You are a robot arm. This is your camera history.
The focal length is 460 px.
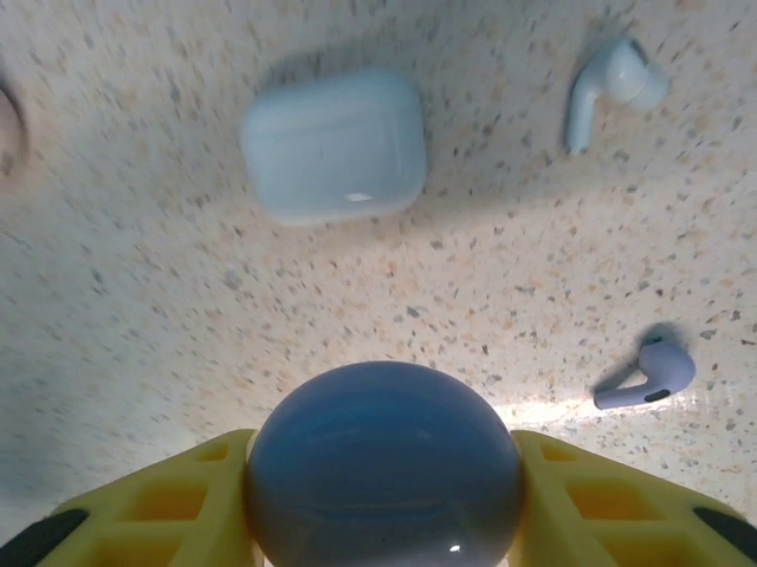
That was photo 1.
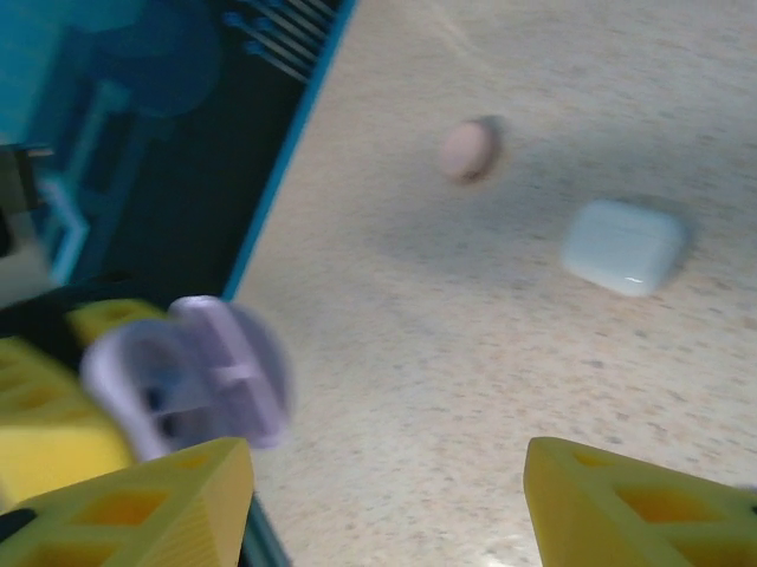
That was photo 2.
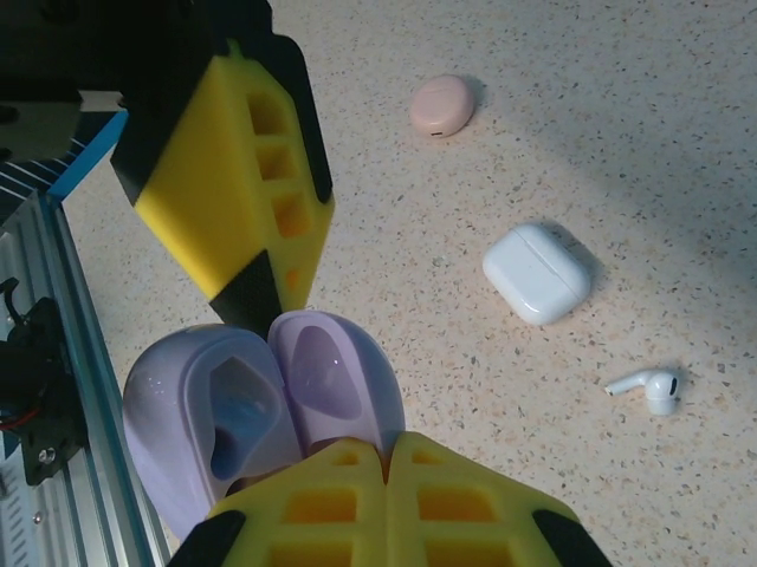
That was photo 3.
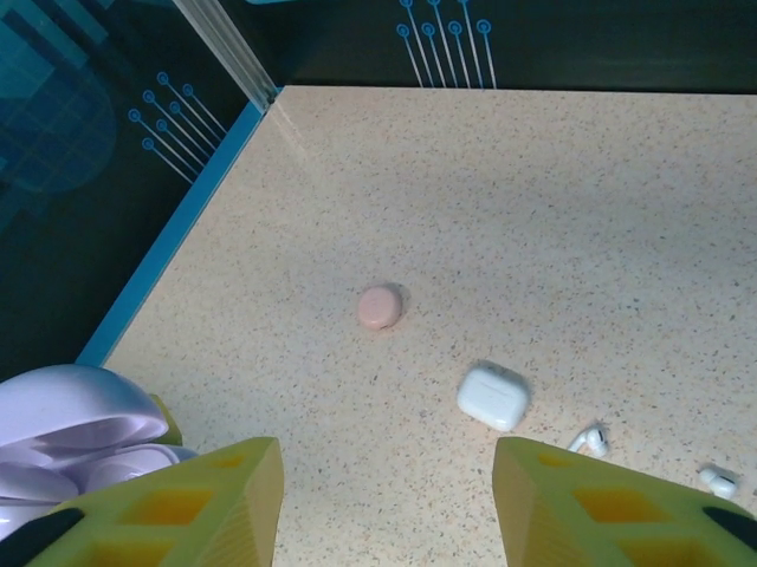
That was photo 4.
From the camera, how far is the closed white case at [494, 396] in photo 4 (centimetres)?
40.4 cm.
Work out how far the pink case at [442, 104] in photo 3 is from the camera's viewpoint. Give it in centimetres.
33.6 cm.
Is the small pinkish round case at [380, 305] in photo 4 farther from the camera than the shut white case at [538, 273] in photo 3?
Yes.
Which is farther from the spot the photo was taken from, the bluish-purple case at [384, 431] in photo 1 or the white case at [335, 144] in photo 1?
The white case.
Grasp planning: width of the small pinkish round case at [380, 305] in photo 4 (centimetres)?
4.6 cm.
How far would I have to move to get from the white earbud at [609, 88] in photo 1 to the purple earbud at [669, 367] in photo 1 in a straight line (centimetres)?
8.7 cm.
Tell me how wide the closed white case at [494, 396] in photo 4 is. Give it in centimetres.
6.0 cm.
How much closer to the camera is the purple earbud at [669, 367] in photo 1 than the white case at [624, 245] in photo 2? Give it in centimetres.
8.4 cm.
